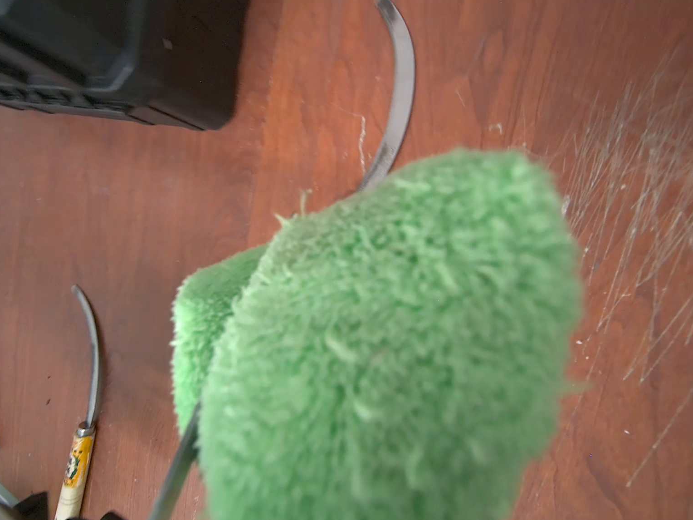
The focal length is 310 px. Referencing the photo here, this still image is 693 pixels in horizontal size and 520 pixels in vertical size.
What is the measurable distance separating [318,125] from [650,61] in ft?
0.715

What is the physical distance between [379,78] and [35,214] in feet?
1.586

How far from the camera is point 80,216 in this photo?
0.360 metres

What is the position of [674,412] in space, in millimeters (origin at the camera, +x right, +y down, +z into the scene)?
(197, 86, 202)

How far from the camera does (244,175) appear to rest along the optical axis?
0.285m

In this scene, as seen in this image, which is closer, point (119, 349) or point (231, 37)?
point (231, 37)

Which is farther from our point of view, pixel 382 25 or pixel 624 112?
pixel 382 25

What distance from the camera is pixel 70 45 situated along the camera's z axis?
0.160 metres

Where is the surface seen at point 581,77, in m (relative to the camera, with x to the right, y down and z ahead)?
(0.151, -0.110, 0.208)

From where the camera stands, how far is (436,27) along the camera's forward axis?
23.1 cm

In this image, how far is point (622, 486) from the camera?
21.1cm

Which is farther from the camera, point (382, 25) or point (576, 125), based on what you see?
point (382, 25)

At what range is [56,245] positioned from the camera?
37.7cm

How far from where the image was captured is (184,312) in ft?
0.252

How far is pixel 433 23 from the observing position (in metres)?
0.231

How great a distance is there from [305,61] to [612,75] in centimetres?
21.7

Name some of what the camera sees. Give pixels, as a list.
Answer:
- thin blade [177,473]
- rag [398,341]

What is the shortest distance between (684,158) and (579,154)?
51mm
